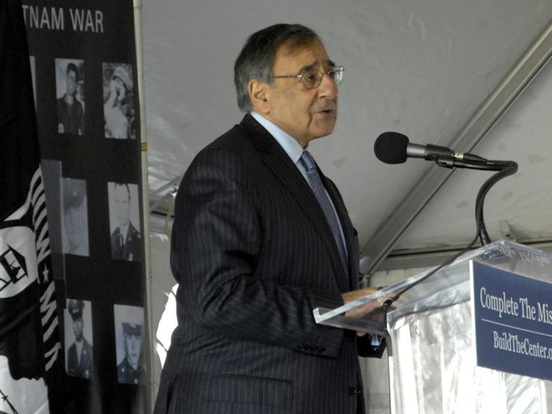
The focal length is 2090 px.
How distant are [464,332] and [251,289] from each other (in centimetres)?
56

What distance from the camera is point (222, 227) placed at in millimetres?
4499

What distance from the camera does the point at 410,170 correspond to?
28.5 feet

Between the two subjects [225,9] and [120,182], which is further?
[225,9]

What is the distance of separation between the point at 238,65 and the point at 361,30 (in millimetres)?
2490

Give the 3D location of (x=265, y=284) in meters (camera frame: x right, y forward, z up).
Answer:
(-0.02, 4.48, -0.17)

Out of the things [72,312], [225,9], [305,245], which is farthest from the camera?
[225,9]

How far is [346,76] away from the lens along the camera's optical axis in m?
8.19

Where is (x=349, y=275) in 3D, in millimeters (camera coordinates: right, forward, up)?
(178, 5048, -166)

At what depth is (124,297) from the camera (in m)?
6.04

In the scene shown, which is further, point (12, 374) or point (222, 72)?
point (222, 72)

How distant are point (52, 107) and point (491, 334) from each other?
2.67 m

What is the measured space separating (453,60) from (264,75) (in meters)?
2.91

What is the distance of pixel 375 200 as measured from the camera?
8.88m

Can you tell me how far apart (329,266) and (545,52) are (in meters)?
3.41

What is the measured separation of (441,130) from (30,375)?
3.58 meters

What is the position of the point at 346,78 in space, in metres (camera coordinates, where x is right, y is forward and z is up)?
(0.28, 8.19, 0.50)

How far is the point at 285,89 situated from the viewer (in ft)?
17.2

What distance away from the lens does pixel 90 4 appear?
20.2ft

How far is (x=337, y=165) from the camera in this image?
8.67m

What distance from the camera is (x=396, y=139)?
462 cm

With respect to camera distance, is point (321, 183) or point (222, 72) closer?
point (321, 183)

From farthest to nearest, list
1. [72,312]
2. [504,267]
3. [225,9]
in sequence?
[225,9] → [72,312] → [504,267]
